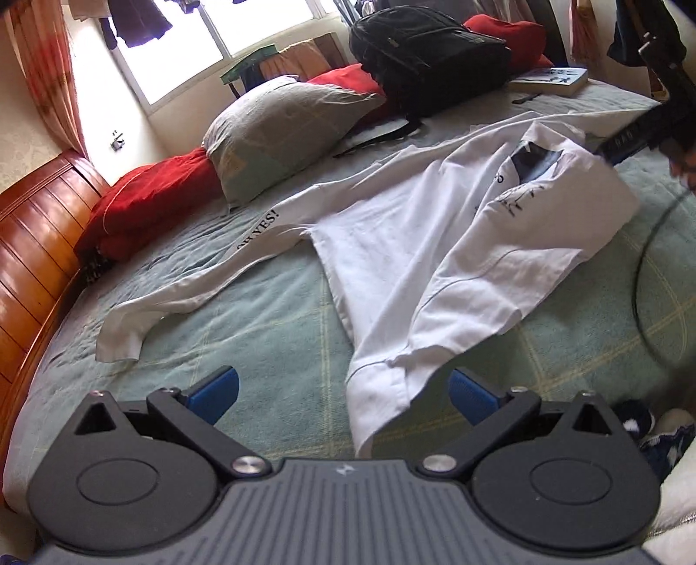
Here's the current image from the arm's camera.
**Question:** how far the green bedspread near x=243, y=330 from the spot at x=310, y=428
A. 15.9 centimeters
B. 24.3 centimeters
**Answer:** A

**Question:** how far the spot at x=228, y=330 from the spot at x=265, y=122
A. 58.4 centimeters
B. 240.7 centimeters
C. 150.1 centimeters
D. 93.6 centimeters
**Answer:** A

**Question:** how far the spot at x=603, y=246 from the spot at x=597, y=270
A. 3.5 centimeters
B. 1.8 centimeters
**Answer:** A

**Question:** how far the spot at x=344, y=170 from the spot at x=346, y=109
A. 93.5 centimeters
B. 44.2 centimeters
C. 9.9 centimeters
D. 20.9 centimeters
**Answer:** D

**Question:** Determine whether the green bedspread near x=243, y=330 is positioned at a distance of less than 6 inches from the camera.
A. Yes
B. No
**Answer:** B

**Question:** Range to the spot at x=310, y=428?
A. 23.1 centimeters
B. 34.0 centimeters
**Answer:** A

